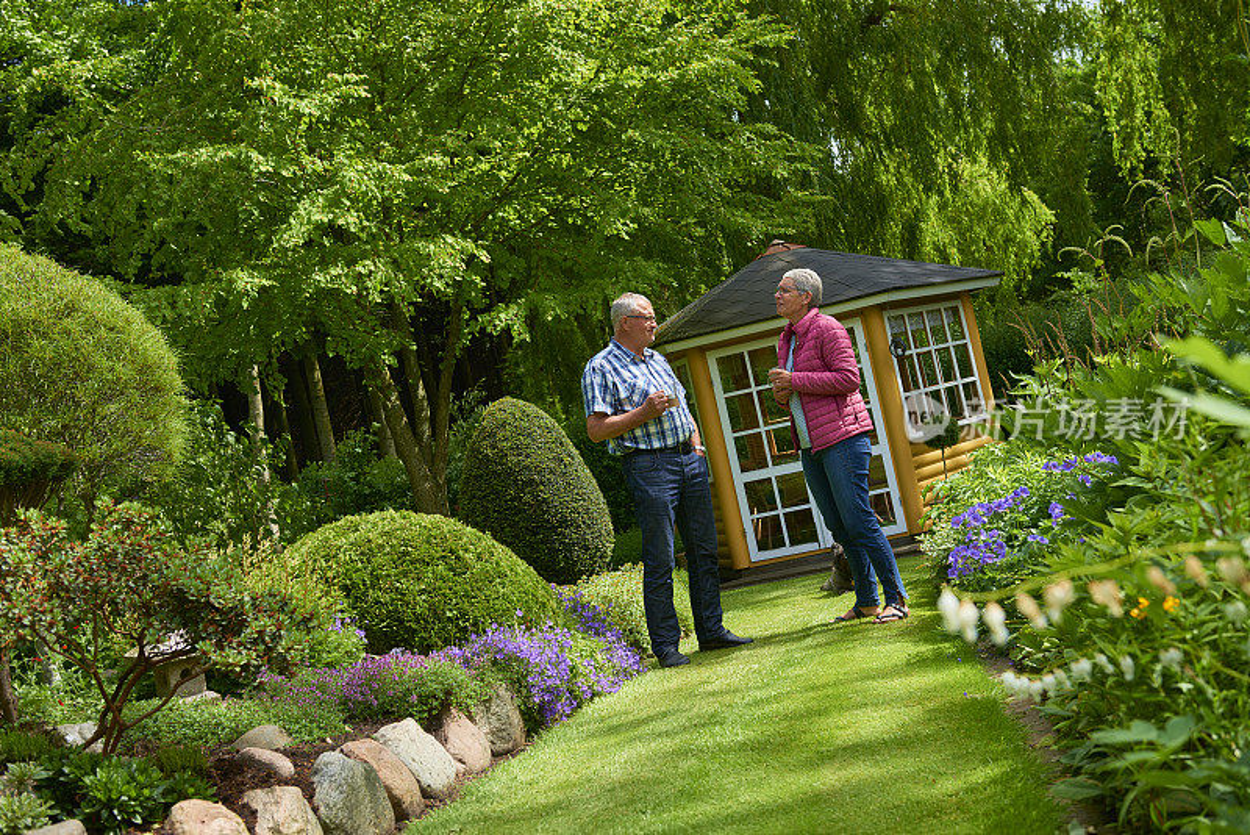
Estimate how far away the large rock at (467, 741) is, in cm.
462.9
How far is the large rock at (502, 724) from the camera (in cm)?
489.8
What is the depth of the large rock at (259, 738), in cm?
430.5
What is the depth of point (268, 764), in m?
3.91
